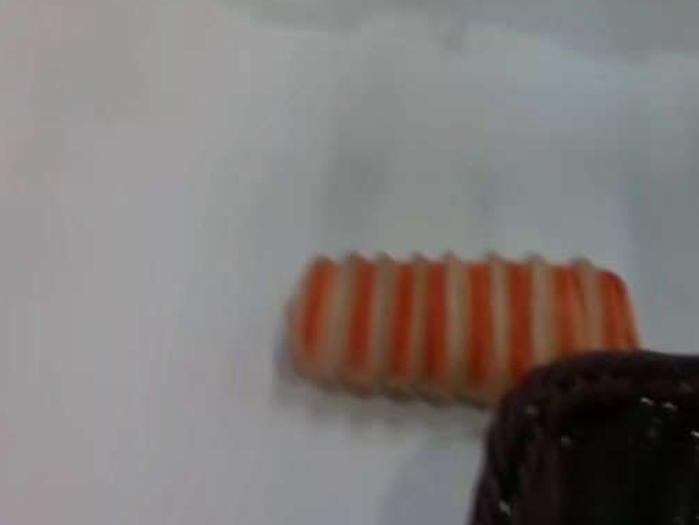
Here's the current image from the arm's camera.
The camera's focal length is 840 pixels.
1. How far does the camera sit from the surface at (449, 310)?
Approximately 0.372 m
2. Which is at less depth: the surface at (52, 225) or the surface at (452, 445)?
The surface at (452, 445)
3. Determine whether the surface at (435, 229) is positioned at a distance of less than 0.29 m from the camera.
Nope
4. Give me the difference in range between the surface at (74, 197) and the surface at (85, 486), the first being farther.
Approximately 0.084 m
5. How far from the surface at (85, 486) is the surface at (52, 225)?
Approximately 0.143 m
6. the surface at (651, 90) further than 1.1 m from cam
Nope
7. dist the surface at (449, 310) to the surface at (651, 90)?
Approximately 0.222 m
